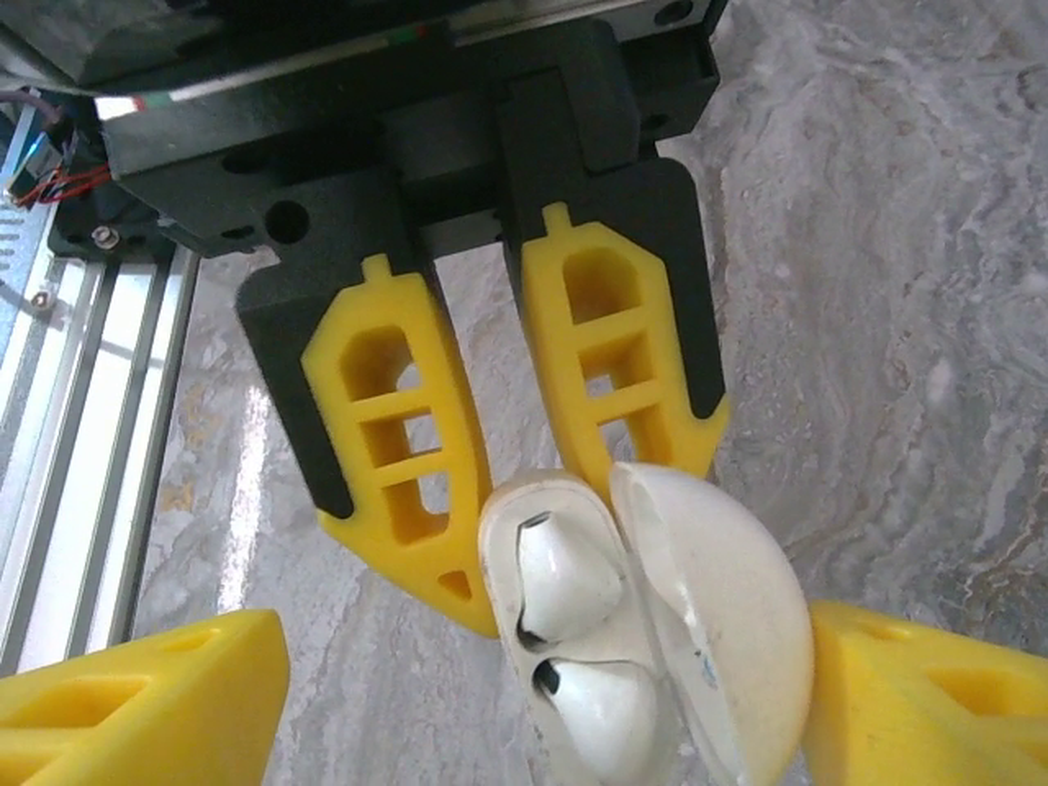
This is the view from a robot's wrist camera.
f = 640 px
After a quarter turn to the left, which edge would the white fleck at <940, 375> be closer to, the bottom or top?
top
If the white fleck and the tiny white earbud at <569, 582> were packed into a tray keeping their left-to-right order from the photo, which end would the white fleck go in, left or right?
right
If objects in the photo were listed from top to bottom, which of the tiny white earbud at <569, 582> or the white fleck would come earlier?
the white fleck
In the OpenGL convention, where the camera looks down the negative z axis, which object has a z value nearer to zero, the white fleck or the tiny white earbud at <569, 582>?
the tiny white earbud
